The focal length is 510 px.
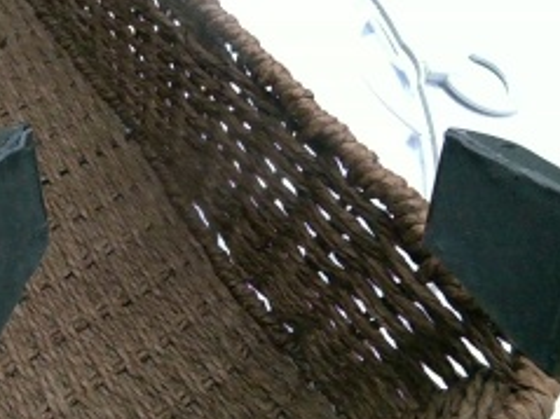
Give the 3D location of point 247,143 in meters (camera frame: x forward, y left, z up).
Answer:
(0.188, 0.013, 0.024)

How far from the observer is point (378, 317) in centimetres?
17.3

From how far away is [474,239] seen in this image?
98 mm

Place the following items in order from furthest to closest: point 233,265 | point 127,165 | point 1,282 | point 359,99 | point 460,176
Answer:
point 359,99 > point 127,165 > point 233,265 > point 460,176 > point 1,282

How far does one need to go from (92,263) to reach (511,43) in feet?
1.185

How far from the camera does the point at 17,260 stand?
3.37 inches

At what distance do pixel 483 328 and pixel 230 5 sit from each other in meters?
0.292

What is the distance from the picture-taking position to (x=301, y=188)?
0.175 meters

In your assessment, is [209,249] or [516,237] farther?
[209,249]

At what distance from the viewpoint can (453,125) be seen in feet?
1.141

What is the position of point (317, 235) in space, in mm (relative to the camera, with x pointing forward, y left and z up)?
(180, -12, -9)

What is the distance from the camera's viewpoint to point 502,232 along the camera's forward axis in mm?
91

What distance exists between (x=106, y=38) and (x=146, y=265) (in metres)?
0.114

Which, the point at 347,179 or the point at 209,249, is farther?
the point at 209,249

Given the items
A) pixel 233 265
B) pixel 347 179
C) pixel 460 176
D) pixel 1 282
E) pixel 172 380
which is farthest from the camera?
pixel 233 265

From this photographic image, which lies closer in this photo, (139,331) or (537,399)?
(537,399)

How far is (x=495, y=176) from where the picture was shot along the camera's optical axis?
92mm

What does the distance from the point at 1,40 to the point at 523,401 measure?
0.307 meters

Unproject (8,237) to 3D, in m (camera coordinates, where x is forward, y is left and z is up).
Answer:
(0.082, 0.047, -0.005)

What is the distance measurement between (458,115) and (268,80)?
0.748 ft

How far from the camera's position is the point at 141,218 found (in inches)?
9.72

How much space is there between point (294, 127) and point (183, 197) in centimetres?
10.4

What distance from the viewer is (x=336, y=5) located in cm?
38.7
